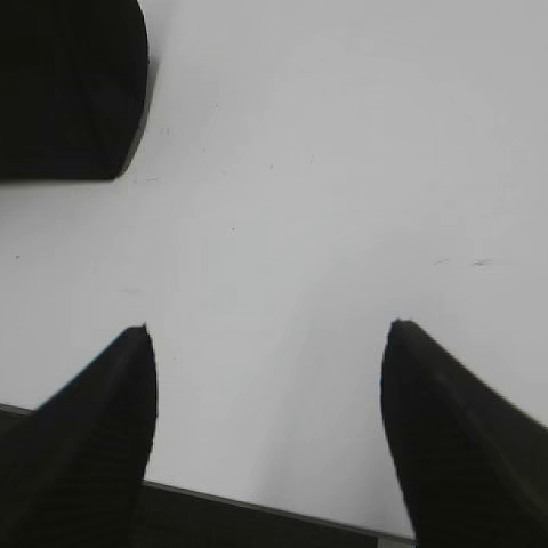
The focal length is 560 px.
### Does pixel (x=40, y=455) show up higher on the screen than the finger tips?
No

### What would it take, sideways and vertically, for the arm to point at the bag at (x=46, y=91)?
Left by 143 mm / up by 16 mm

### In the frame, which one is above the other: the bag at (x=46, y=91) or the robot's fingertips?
The bag at (x=46, y=91)

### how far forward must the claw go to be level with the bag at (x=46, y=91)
289 mm

